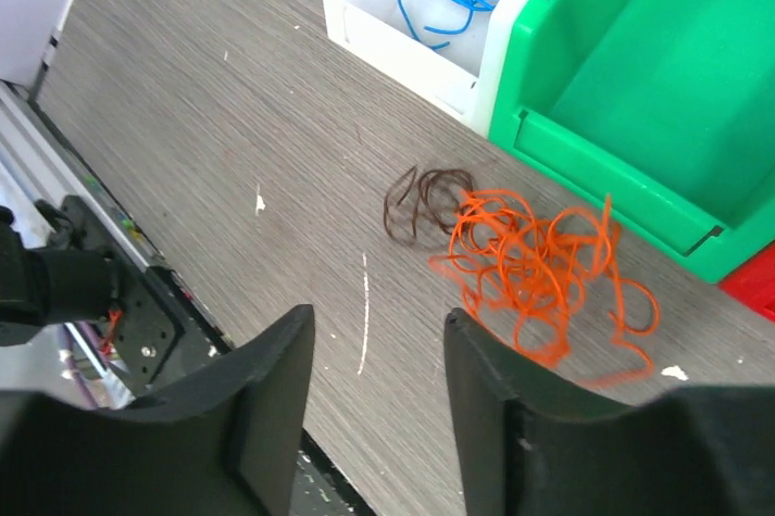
Question: quick one: gripper goes right, does it move toward the white bin at <450, 75>?
Answer: Yes

Question: Horizontally in the photo, is the path from the green bin at <674, 105> to the white bin at <450, 75> to the right or to the left?
Answer: Left

Question: would the gripper's fingertips end up short of the white bin at <450, 75> after going 30 cm forward?
Answer: No

